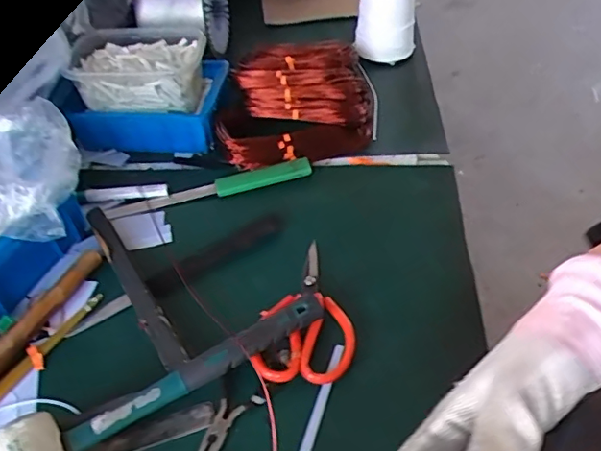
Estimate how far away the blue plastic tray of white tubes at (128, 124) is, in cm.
70.4
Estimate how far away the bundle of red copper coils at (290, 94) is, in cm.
74.2
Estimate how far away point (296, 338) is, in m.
0.518
